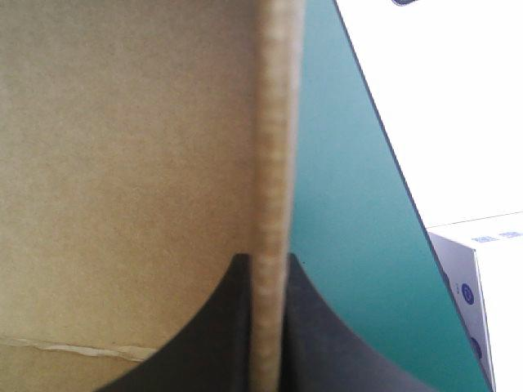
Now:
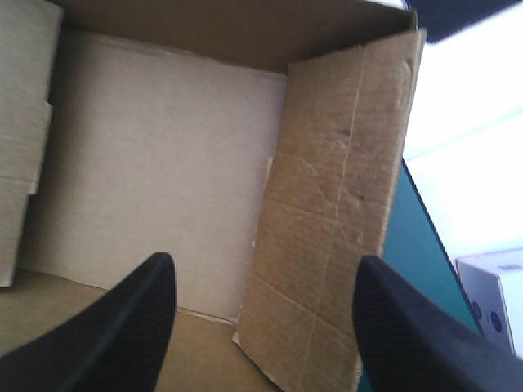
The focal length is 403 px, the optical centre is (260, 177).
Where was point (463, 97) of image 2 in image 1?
[442, 63]
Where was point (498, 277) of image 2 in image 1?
[473, 250]
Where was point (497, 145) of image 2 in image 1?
[472, 115]
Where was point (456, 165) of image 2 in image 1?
[431, 135]
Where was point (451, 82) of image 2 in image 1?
[431, 46]
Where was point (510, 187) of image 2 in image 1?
[482, 158]
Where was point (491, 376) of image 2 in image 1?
on the gripper
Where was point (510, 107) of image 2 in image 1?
[487, 75]
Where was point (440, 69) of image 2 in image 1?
[421, 30]
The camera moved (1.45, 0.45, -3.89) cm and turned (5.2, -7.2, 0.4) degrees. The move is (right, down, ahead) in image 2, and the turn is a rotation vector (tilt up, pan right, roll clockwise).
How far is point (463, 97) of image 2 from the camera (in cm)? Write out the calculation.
Match in image 1: (442, 63)
Lens distortion: small
With the camera's turn undone = (442, 63) rotated by (-5.2, 7.2, -0.4) degrees = (501, 94)
Disparity in x = 501 - 463 = 38 px
Pixels from centre = 501 - 260 = 241 px
Depth = (focal length * move right - pixels from centre * move ahead) / disparity = (403 * 1.45 - 241 * (-3.89)) / 38 = (584.35 - (-937.49)) / 38 = 1521.84 / 38 = 40.0 cm
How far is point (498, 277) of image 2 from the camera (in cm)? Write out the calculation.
Match in image 1: (473, 250)
Lens distortion: small
With the camera's turn undone = (473, 250) rotated by (-5.2, 7.2, -0.4) degrees = (549, 294)
Disparity in x = 549 - 498 = 51 px
Pixels from centre = 549 - 260 = 289 px
Depth = (focal length * move right - pixels from centre * move ahead) / disparity = (403 * 1.45 - 289 * (-3.89)) / 51 = (584.35 - (-1124.21)) / 51 = 1708.56 / 51 = 33.5 cm
